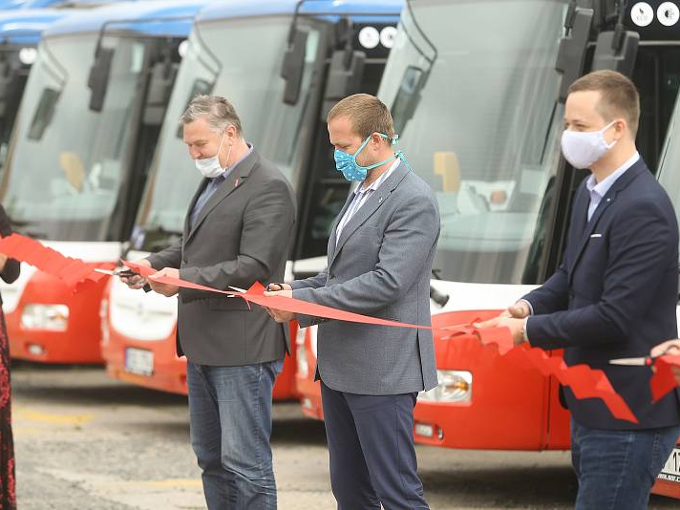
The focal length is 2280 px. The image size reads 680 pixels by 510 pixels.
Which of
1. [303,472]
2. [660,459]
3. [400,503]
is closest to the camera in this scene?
[660,459]

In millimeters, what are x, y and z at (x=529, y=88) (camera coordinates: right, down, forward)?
(1015, -892, 12181)

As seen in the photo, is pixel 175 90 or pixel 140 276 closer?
pixel 140 276

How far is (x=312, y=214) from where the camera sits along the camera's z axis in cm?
1531

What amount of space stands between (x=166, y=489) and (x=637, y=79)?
356cm

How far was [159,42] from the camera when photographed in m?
19.2

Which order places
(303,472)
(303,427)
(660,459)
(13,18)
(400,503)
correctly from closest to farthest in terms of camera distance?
(660,459) < (400,503) < (303,472) < (303,427) < (13,18)

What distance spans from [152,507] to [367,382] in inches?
183

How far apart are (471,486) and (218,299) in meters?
4.66

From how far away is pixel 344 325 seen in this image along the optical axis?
25.7 feet

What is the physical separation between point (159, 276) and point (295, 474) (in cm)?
542

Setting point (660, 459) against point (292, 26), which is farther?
point (292, 26)

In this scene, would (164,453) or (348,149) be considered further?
(164,453)

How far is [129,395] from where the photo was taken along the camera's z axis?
65.2 feet

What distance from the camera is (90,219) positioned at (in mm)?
19083

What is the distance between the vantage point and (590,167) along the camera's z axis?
6.57 m

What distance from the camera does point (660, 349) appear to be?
20.3 ft

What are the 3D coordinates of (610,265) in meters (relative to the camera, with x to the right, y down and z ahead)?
(0.75, 0.03, 6.33)

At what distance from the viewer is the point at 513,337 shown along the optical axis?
6617 mm

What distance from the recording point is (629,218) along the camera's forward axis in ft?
20.6

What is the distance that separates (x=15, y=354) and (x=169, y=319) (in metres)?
3.29

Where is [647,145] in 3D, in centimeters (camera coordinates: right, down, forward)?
(165, -59, 1224)

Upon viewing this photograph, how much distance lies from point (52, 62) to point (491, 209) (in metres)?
8.92
